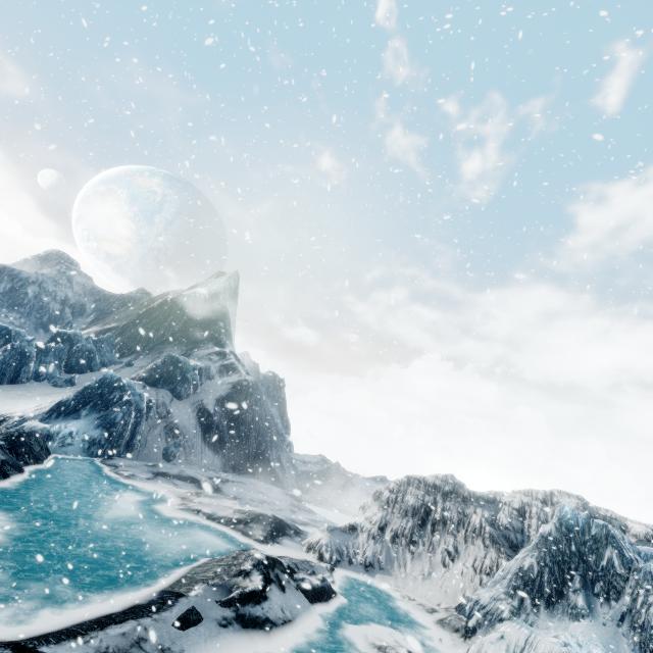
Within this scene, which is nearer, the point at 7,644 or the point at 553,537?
the point at 7,644

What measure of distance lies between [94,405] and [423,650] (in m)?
27.3

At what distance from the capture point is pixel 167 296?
2282 inches

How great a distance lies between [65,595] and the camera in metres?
7.75

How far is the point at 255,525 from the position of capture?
16.2 metres

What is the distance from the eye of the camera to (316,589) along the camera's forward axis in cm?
1086

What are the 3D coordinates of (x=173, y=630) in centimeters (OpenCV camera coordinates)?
(-324, 645, 694)

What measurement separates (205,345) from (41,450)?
30.9 meters

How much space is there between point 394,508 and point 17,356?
36894 millimetres

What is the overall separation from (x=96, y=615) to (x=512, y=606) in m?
13.2

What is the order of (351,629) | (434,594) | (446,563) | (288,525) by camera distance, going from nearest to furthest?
1. (351,629)
2. (434,594)
3. (446,563)
4. (288,525)

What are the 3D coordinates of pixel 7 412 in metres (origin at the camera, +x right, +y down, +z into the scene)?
(-24.11, 6.52, 24.69)

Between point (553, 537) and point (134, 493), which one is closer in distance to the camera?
point (553, 537)

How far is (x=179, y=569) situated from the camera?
1030 cm

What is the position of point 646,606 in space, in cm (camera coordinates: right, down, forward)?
(1097, 960, 1120)

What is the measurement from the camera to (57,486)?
1559cm

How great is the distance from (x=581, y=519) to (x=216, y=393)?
33.8 meters

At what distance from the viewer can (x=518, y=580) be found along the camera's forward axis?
1264 cm

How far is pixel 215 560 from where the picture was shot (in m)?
10.7

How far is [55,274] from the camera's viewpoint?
254ft

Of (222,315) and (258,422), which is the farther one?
(222,315)

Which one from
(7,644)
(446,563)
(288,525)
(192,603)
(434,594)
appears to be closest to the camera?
(7,644)

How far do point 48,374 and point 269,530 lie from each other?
105ft
